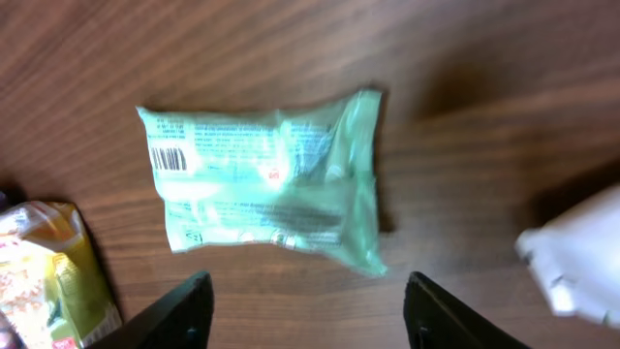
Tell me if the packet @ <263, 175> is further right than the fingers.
No

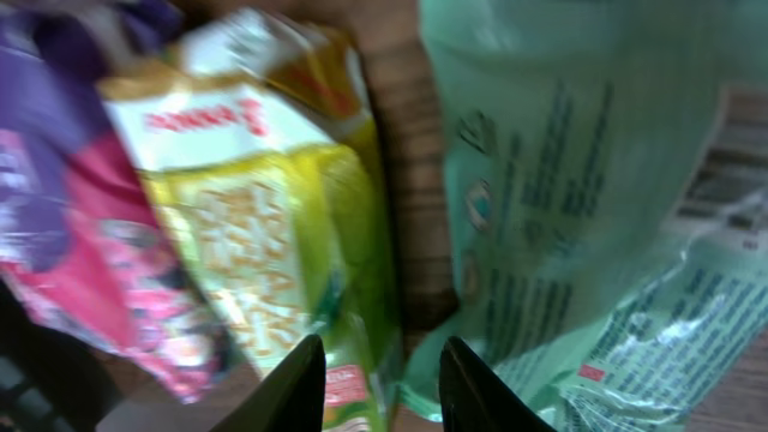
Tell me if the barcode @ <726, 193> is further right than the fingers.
Yes

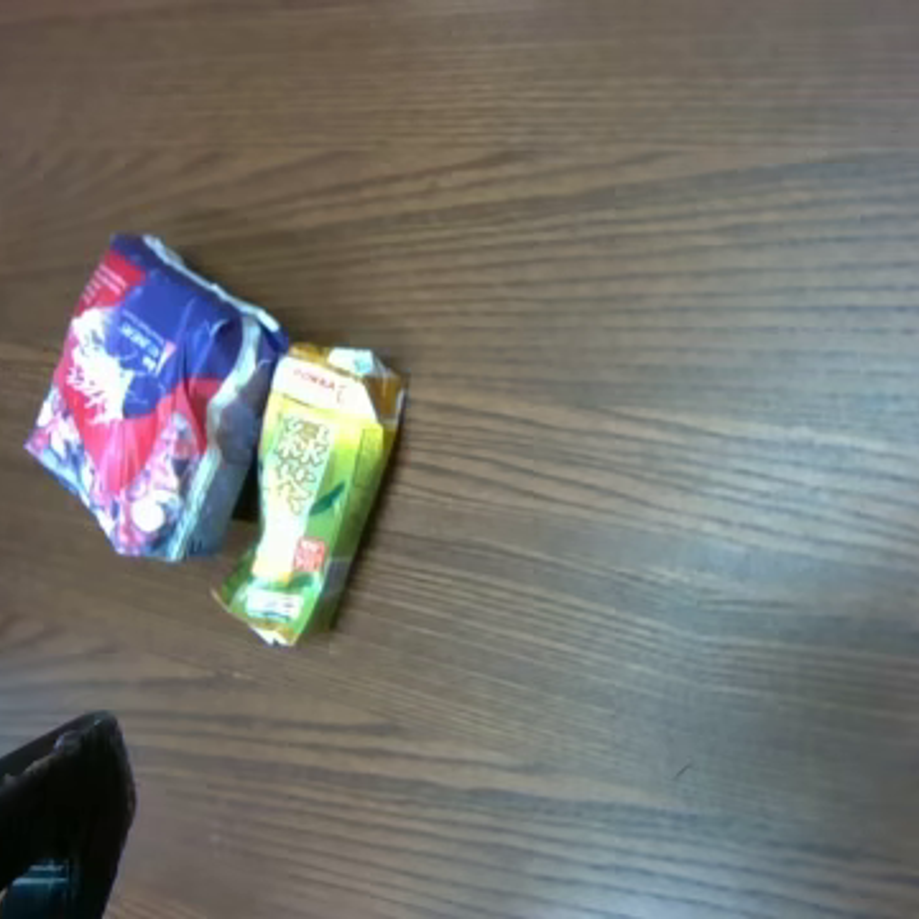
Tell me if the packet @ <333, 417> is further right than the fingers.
No

